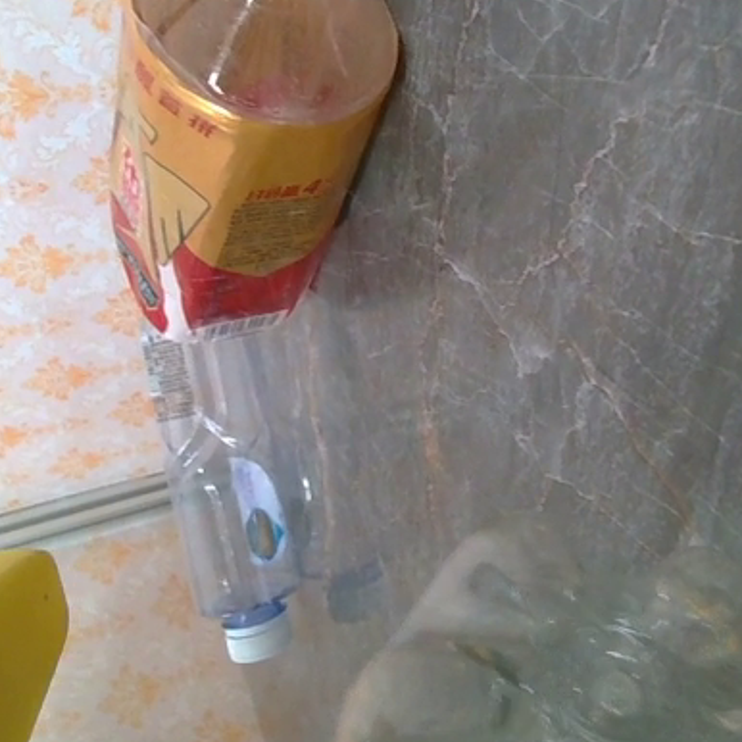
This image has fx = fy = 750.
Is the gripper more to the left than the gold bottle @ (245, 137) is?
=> no
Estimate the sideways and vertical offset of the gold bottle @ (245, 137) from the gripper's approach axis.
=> left by 0.044 meters and up by 0.032 meters
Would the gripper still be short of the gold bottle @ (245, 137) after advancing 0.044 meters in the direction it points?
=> yes
